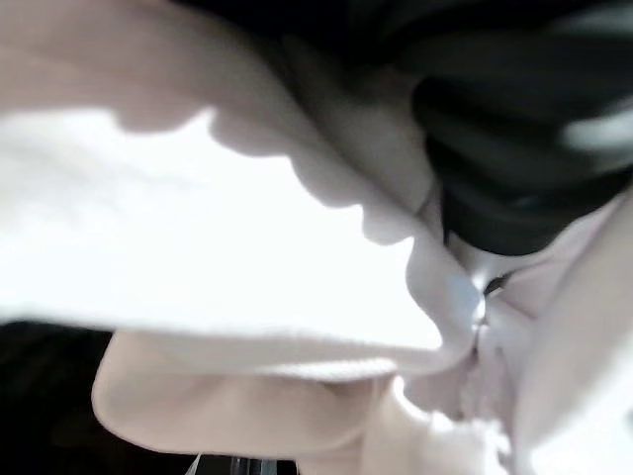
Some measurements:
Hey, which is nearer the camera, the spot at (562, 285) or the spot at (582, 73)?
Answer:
The spot at (582, 73).
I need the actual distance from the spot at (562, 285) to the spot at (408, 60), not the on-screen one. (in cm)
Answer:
Approximately 6 centimeters.
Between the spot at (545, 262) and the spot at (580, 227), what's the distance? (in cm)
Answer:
Approximately 1 centimeter.
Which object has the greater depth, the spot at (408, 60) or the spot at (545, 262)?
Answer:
The spot at (545, 262).
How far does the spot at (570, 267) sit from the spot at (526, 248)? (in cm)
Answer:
Approximately 1 centimeter.
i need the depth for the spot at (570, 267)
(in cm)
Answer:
Approximately 7 centimeters.
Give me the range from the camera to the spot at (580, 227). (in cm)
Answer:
Approximately 7 centimeters.
